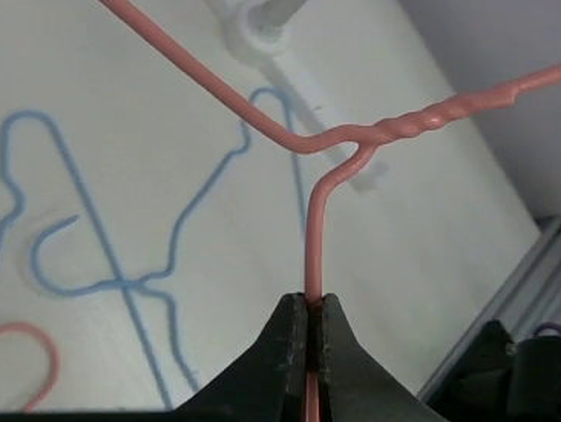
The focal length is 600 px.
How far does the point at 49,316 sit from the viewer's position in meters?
0.410

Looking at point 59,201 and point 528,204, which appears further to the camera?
point 528,204

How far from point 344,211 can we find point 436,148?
16.7cm

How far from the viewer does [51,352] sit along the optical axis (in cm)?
40.4

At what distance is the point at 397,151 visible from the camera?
25.18 inches

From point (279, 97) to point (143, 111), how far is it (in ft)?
0.454

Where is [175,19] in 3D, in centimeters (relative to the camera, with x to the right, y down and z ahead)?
(-9.2, -16.9, 53.8)

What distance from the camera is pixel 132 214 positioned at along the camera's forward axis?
0.464 meters

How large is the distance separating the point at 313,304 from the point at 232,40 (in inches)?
17.97

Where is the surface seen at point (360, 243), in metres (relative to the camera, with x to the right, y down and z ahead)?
(0.078, 0.031, 0.574)

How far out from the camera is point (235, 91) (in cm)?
54.8

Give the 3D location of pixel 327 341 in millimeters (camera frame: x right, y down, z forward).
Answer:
(9, 24, 108)

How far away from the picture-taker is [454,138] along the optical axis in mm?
696

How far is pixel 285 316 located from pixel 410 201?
0.522 m

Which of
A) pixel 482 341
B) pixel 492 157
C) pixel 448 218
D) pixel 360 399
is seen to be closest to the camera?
pixel 360 399

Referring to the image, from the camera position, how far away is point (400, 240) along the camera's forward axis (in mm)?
604

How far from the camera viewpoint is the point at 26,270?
1.349ft

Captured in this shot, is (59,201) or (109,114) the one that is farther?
(109,114)

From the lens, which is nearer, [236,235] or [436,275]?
[236,235]

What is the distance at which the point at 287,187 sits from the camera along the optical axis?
21.59 inches

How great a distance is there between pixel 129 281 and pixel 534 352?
1.089ft

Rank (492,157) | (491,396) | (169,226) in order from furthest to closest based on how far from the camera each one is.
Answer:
(492,157)
(491,396)
(169,226)

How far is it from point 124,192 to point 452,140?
1.313 feet
